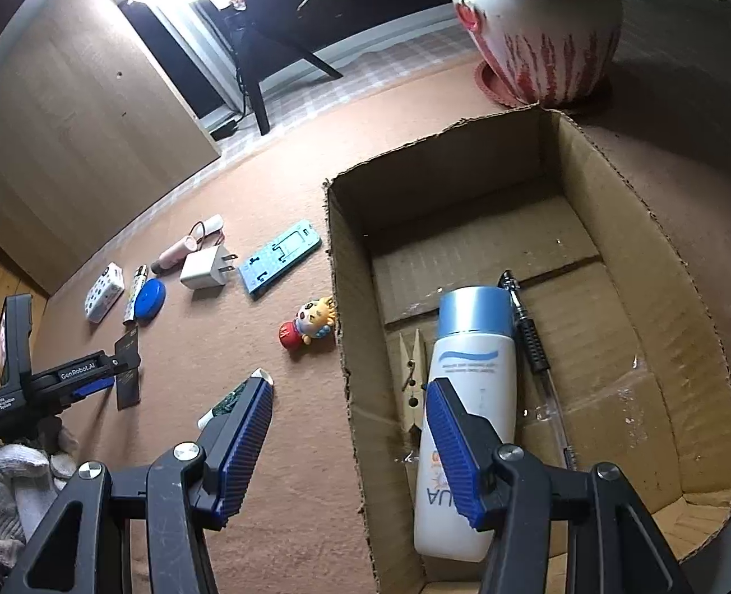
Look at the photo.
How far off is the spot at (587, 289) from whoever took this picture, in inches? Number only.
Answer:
7.3
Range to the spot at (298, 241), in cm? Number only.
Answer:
29.1
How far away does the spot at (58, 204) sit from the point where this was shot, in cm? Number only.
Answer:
42.1
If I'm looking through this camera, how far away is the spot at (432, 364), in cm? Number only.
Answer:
18.1
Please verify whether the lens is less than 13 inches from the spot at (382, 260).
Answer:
yes
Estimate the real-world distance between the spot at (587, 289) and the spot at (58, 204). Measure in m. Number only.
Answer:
0.746
